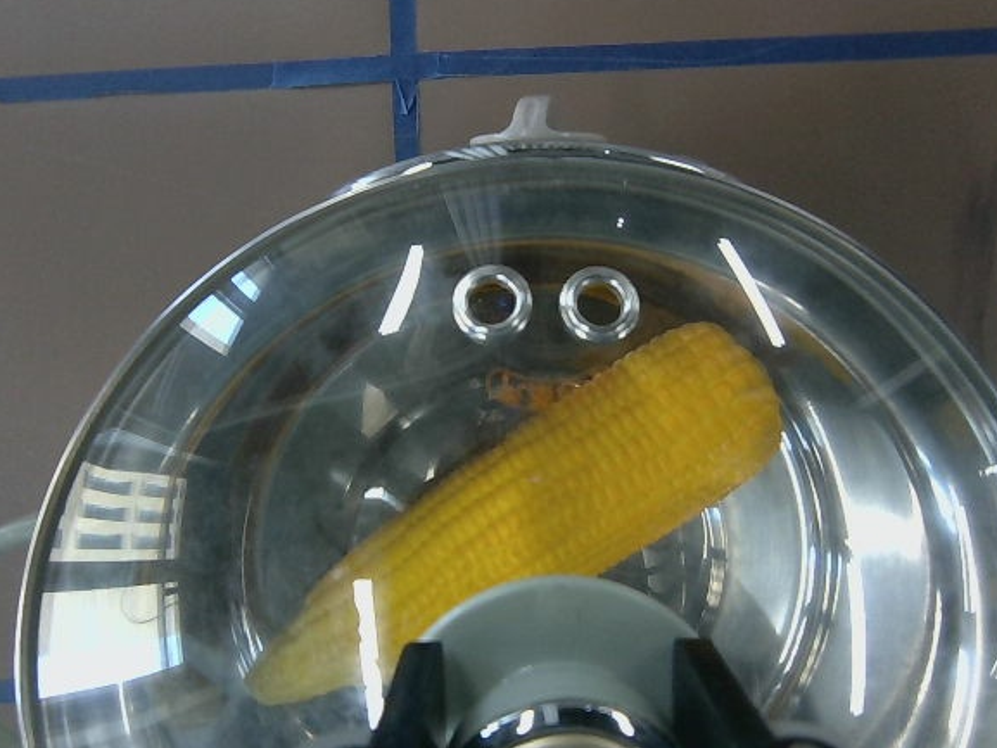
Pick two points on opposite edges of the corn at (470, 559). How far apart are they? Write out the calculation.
Real size ≈ 17.8 cm
Endpoints: (258, 699), (762, 368)
Apparent size = sqrt((762 - 258)^2 + (699 - 368)^2) = 603 px
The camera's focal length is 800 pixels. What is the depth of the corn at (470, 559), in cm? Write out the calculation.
Distance = focal length * real size / apparent size = 800 * 17.8 / 603 = 23.6 cm
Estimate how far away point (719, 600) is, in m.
0.267
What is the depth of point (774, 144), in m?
0.305
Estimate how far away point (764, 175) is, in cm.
30.6
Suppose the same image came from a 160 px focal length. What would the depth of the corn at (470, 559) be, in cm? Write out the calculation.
Distance = focal length * real size / apparent size = 160 * 17.8 / 603 = 4.7 cm
